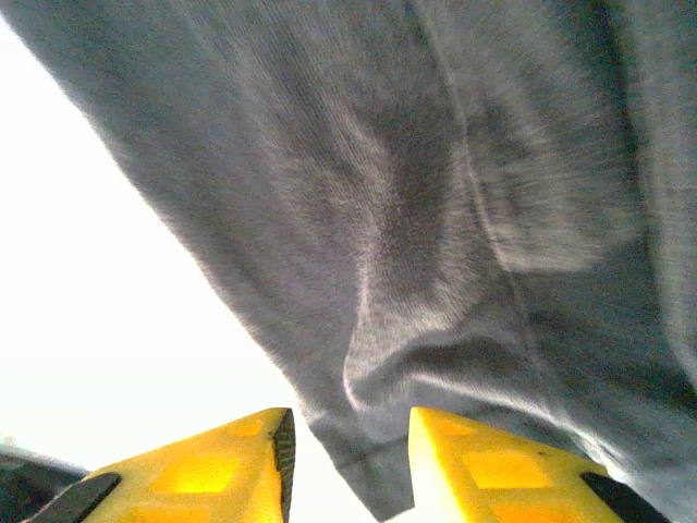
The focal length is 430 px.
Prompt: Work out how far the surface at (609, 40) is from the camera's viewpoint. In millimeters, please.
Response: around 72 mm

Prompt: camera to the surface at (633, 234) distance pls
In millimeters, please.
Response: around 88 mm

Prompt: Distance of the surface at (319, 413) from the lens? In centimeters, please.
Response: around 15.9 cm

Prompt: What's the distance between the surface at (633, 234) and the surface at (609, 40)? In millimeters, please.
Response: around 39 mm

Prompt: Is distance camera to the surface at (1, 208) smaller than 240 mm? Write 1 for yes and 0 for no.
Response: 1

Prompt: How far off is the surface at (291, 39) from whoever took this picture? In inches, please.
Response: around 3.6 in

